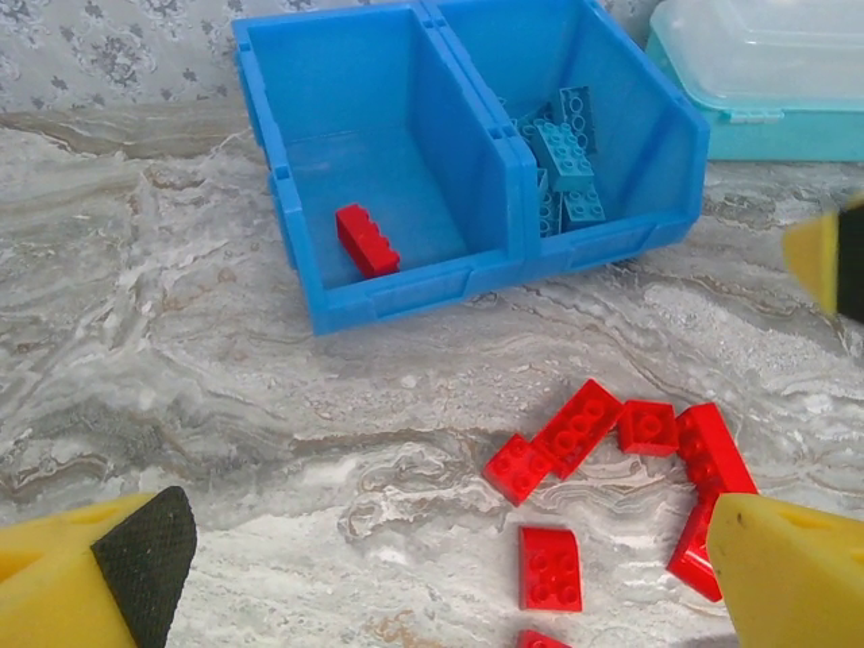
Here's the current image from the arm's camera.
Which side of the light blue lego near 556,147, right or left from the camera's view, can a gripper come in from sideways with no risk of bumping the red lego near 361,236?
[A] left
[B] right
B
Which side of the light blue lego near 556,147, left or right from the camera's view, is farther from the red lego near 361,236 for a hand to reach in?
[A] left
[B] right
B
